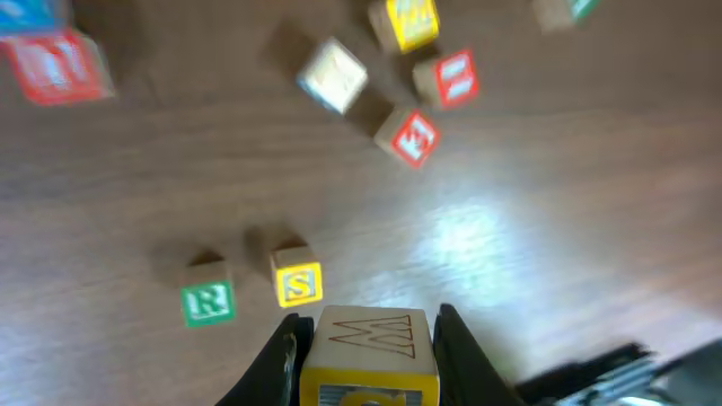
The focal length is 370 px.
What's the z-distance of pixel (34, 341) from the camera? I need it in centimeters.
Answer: 23.5
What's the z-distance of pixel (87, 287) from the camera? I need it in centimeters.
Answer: 23.6
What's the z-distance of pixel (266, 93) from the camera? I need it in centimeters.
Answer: 24.1
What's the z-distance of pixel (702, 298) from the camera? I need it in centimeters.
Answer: 52.8
